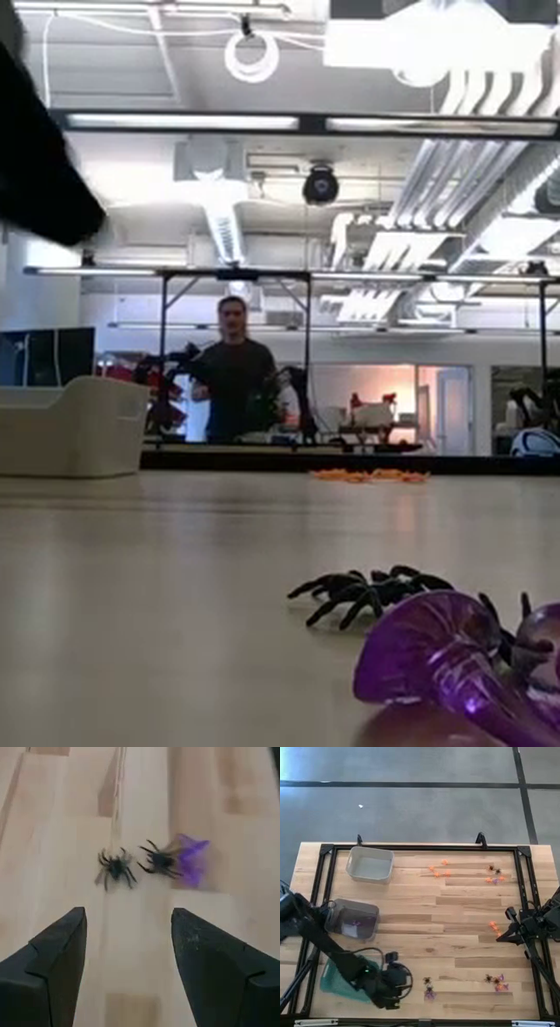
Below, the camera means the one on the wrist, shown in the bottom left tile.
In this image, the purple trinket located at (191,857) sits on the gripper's right.
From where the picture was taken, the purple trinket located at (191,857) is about 208 millimetres away.
